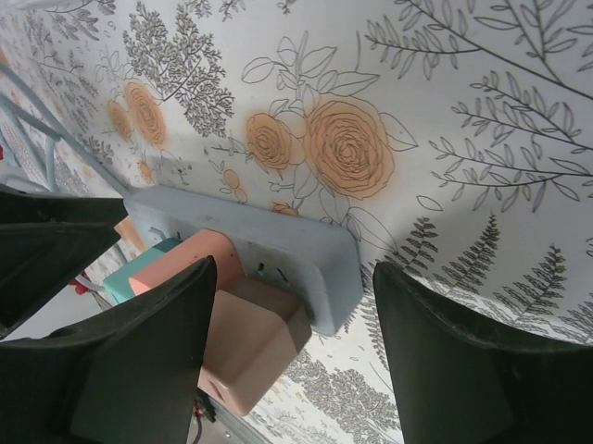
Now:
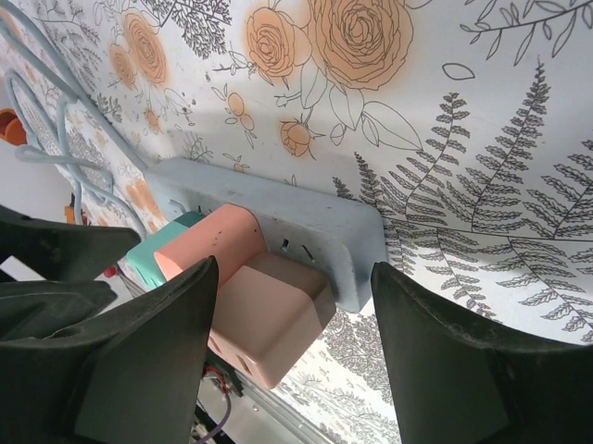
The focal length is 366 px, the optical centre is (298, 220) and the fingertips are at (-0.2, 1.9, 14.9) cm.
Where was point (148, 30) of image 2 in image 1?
[150, 100]
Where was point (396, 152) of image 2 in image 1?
[375, 249]
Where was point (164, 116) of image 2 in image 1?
[158, 170]
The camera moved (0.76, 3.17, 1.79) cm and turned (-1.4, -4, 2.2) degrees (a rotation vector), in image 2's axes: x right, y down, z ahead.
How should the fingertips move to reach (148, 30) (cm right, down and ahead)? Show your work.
Match in image 1: (150, 100)
Lens distortion: small
With the camera's turn undone = (150, 100) rotated by (1.4, 4, -2.2) degrees = (173, 98)
Disparity in y = 98 - 30 = 68 px
Pixels from centre = 98 - 220 = -122 px
Depth = (focal length * move down - pixels from centre * move ahead) / disparity = (366 * 3.17 - (-122) * 1.79) / 68 = (1160.22 - (-218.38)) / 68 = 1378.6 / 68 = 20.3 cm
Right of the camera ~ -8.4 cm
Down from the camera ~ -10.7 cm
Offset = (right, down, depth) - fingertips = (-8.4, -10.7, 20.3) - (-0.2, 1.9, 14.9) = (-8.2, -12.6, 5.4) cm
Would closing now pinch that exact spot? no
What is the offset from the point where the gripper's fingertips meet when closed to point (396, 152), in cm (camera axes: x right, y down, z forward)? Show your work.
Match in image 1: (375, 249)
Lens distortion: small
With the camera's turn undone = (375, 249) rotated by (1.4, 4, -2.2) degrees = (403, 237)
Disparity in y = 237 - 152 = 85 px
Pixels from centre = 237 - 220 = 17 px
Depth = (focal length * move down - pixels from centre * move ahead) / disparity = (366 * 3.17 - 17 * 1.79) / 85 = (1160.22 - 30.43) / 85 = 1129.79 / 85 = 13.3 cm
Right of the camera = (x - centre x) * depth / focal length = (396 - 298) * 13.3 / 366 = 3.6 cm
Down from the camera = (y - centre y) * depth / focal length = (152 - 220) * 13.3 / 366 = -2.5 cm
Offset = (right, down, depth) - fingertips = (3.6, -2.5, 13.3) - (-0.2, 1.9, 14.9) = (3.8, -4.4, -1.6) cm
Would closing now pinch that exact spot? no
